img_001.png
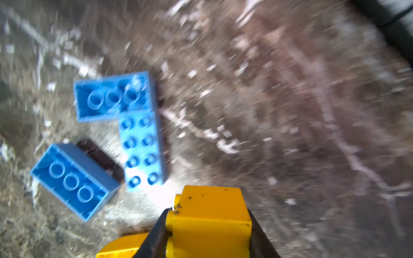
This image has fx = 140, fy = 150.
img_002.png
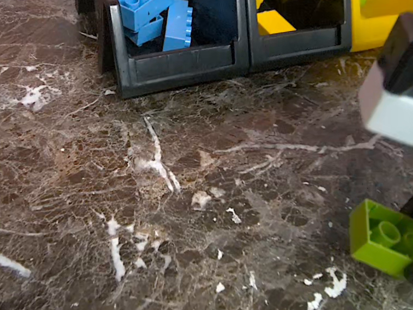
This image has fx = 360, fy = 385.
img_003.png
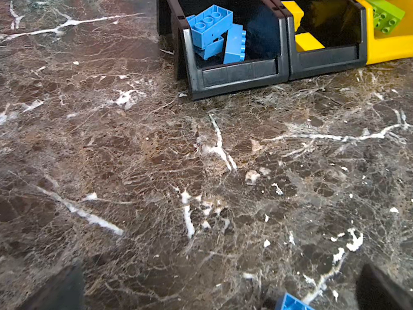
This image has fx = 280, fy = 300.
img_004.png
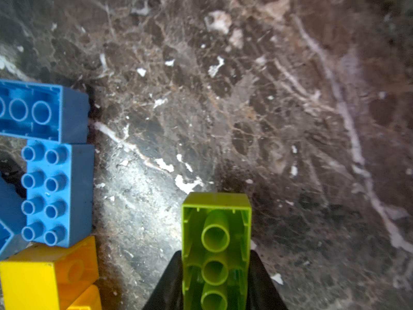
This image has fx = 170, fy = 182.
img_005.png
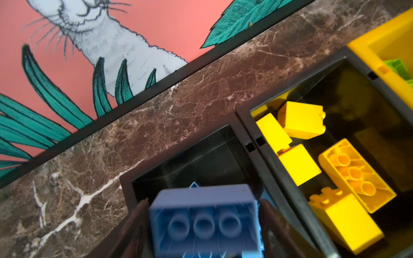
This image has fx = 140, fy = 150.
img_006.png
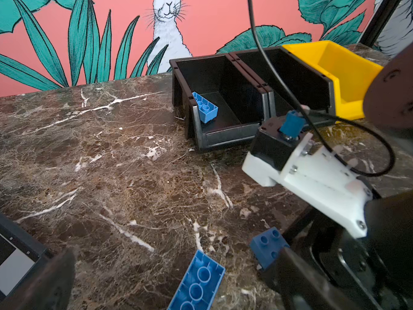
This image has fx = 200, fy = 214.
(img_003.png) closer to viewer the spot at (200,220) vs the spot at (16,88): the spot at (200,220)
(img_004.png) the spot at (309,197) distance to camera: 109 mm
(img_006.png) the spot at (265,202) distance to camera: 297 mm
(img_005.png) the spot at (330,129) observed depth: 184 mm
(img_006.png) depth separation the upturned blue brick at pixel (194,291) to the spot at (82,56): 217 mm
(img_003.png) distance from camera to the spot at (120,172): 263 mm
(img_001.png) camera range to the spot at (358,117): 152 mm
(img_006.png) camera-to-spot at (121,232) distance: 242 mm
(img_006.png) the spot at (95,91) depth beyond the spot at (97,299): 217 mm
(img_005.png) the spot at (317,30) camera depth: 230 mm
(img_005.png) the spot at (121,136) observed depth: 229 mm
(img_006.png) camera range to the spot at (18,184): 258 mm
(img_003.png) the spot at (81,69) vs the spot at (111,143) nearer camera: the spot at (111,143)
